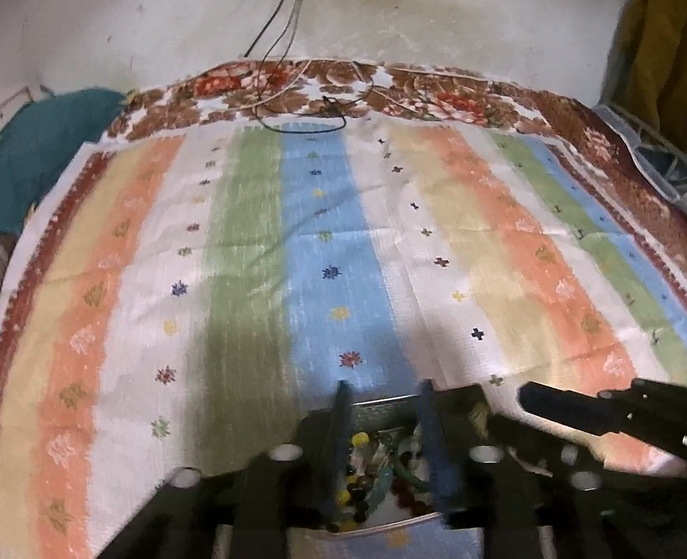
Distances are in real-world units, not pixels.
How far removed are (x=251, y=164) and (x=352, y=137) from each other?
0.714 ft

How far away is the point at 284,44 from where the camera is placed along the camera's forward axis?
794mm

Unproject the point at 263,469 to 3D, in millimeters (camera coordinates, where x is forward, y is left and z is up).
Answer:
(68, 20, -44)

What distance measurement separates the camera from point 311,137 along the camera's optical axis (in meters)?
0.636

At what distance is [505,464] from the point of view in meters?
0.064

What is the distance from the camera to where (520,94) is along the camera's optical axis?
0.896 meters

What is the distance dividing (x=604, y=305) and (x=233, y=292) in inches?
20.25

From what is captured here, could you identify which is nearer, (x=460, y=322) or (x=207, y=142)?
(x=460, y=322)

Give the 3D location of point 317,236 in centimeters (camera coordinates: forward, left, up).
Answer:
(43.3, 3.4, 5.6)

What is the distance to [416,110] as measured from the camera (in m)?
0.781

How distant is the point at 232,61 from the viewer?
0.798m

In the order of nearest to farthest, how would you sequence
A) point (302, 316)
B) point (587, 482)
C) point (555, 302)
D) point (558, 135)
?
point (587, 482) < point (302, 316) < point (555, 302) < point (558, 135)

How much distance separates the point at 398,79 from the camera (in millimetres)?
826

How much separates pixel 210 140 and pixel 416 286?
530mm

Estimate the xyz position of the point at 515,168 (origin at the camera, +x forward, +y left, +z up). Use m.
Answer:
(0.643, -0.371, 0.256)

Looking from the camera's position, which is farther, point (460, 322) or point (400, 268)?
point (400, 268)

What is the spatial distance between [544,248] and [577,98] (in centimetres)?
102.9

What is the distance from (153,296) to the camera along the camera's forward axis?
0.353 m

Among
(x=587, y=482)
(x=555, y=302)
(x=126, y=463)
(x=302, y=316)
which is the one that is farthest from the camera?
(x=555, y=302)

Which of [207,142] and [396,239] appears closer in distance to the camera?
[396,239]

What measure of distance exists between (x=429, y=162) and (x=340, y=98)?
346 mm

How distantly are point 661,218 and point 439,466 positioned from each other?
3.490 ft

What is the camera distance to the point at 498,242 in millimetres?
453
